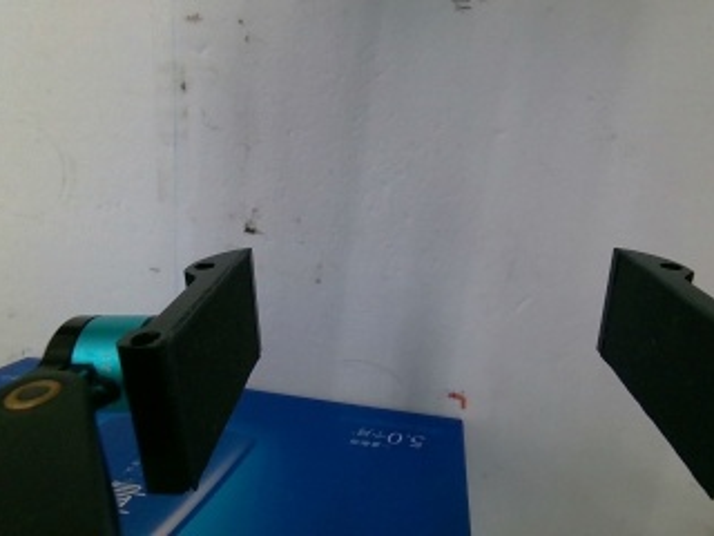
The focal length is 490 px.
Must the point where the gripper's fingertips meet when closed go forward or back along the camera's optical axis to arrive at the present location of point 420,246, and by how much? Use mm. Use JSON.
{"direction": "forward", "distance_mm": 122}

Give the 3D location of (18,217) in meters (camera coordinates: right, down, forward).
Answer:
(-0.180, -0.027, 0.269)

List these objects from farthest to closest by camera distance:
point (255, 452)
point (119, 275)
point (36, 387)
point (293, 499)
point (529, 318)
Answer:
point (119, 275)
point (529, 318)
point (255, 452)
point (293, 499)
point (36, 387)

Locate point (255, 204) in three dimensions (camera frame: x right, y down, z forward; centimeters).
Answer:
(-5.0, -3.2, 24.5)

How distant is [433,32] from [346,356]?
16.1 centimetres

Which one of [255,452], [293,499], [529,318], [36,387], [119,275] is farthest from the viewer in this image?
[119,275]

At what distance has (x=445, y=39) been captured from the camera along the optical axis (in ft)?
0.711

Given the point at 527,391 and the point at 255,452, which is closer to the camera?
the point at 255,452

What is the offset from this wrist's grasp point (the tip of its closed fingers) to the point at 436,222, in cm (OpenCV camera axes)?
(2.1, -2.9, 11.9)

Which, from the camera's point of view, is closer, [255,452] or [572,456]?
[255,452]

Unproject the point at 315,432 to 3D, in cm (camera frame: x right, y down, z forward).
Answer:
(-1.9, 7.6, 22.5)

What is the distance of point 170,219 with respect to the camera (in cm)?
25.4

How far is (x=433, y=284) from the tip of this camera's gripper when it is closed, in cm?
12.6

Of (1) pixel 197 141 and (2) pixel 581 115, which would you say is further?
(1) pixel 197 141

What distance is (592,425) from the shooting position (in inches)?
9.24

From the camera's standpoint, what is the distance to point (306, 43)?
0.747 ft

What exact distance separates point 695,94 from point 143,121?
0.850 ft

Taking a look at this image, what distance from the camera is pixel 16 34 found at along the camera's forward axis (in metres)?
0.252

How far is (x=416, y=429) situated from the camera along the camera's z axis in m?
0.231

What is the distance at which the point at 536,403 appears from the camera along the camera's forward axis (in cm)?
23.8

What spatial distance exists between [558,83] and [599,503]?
21.0cm

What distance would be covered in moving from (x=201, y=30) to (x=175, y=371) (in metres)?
0.213

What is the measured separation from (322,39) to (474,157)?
90mm

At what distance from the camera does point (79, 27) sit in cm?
24.5

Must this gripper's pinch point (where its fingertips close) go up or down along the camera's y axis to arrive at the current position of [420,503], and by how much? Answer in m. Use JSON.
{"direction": "down", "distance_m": 0.081}

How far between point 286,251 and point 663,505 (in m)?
0.232

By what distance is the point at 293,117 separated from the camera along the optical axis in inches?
9.24
